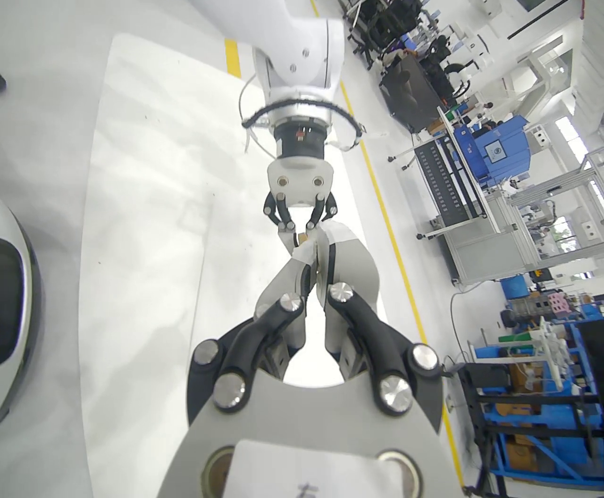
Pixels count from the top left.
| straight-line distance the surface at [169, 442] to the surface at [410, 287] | 2.21 meters |
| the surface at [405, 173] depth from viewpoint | 3.16 meters |
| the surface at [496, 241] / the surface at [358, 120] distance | 2.17 meters |
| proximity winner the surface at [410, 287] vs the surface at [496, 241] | the surface at [410, 287] |
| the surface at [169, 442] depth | 0.26 meters |
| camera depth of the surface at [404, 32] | 3.75 meters |
